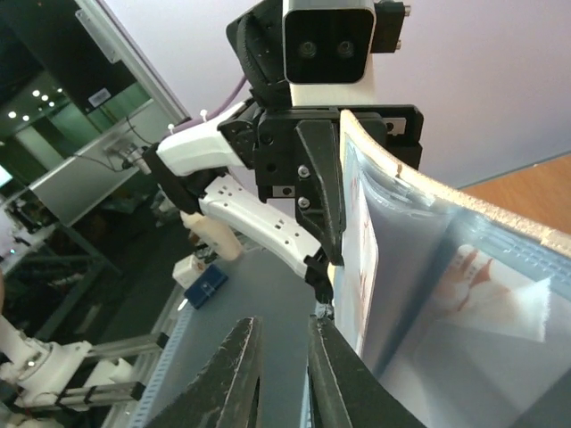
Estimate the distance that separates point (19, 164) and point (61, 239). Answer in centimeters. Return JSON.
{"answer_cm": 100.0}

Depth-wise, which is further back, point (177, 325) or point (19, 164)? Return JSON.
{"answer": "point (19, 164)"}

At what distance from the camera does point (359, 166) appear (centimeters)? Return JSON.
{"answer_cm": 12.6}

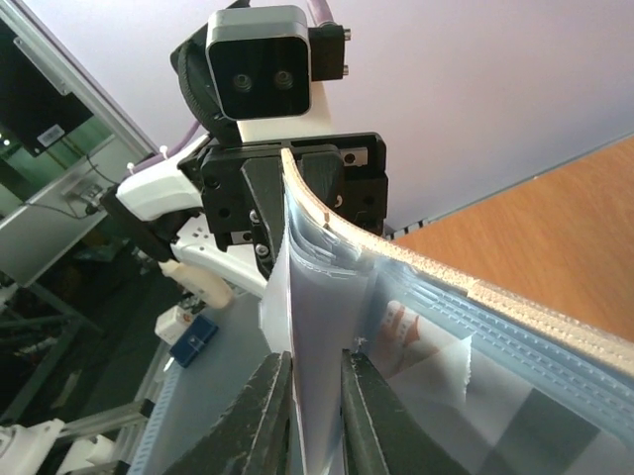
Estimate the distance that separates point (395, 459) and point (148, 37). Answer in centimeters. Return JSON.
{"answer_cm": 70.1}

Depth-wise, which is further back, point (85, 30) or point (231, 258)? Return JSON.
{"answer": "point (85, 30)"}

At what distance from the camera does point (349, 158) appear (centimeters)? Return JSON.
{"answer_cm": 21.4}

